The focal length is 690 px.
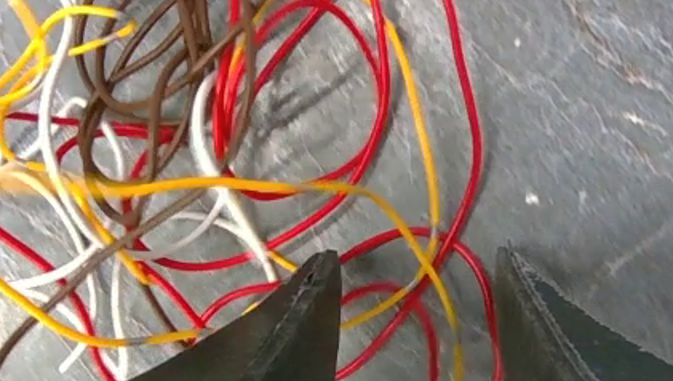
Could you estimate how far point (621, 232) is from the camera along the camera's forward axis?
14.3 centimetres

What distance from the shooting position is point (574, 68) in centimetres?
14.3

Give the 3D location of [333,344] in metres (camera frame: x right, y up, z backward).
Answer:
(0.000, -0.030, -0.134)

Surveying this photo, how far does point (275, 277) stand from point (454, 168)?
4.9cm

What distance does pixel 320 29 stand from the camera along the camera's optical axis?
0.159 m

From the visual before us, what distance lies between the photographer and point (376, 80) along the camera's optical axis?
15.6 centimetres

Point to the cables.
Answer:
(165,120)

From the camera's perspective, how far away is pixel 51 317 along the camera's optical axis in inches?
7.16

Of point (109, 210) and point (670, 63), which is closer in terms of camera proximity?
point (670, 63)

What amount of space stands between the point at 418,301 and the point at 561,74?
60 millimetres

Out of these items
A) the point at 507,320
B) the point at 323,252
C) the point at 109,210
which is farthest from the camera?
the point at 109,210

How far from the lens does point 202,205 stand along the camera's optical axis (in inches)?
6.69

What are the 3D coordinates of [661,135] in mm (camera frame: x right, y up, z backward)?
(69, 12, -139)

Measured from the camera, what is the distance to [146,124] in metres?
0.170

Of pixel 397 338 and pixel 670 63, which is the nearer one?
pixel 670 63

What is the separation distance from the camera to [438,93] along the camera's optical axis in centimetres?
15.2

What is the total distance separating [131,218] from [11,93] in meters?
0.045

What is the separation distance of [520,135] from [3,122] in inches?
5.06
